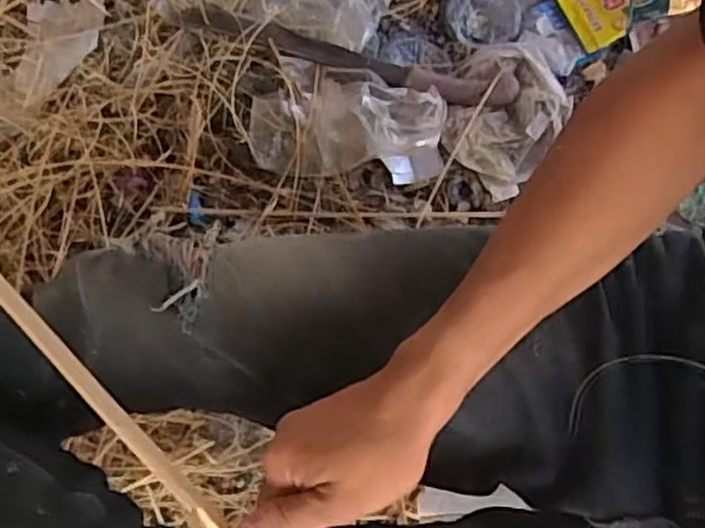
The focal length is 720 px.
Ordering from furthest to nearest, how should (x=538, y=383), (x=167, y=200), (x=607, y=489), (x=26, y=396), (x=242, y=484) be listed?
(x=167, y=200)
(x=242, y=484)
(x=26, y=396)
(x=538, y=383)
(x=607, y=489)

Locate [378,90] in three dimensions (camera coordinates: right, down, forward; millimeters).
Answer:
(28, -191, 785)

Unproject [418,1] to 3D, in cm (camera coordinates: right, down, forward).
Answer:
(8.0, -31.7, 86.1)

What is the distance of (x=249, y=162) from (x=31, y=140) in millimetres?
232

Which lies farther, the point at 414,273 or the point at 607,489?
the point at 414,273

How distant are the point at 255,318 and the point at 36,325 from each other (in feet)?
0.453

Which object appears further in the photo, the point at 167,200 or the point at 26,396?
the point at 167,200

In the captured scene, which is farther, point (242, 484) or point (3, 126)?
point (3, 126)

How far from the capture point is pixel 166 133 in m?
0.807

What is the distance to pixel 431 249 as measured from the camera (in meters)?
0.507

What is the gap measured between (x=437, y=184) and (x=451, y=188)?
33mm

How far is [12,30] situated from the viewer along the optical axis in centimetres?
84.3

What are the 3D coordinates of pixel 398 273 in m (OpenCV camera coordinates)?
(0.032, 0.006, 0.500)

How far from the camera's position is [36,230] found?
0.752 meters

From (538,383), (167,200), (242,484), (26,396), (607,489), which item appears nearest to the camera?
(607,489)

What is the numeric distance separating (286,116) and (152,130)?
14.9 centimetres

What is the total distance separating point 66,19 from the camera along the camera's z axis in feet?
2.765

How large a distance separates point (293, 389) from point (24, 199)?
1.389ft

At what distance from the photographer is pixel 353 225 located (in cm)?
79.4

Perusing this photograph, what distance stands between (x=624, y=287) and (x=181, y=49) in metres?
0.594

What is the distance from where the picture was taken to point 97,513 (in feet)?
1.513

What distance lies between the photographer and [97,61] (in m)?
0.840

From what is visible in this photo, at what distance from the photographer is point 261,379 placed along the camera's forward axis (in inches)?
19.91
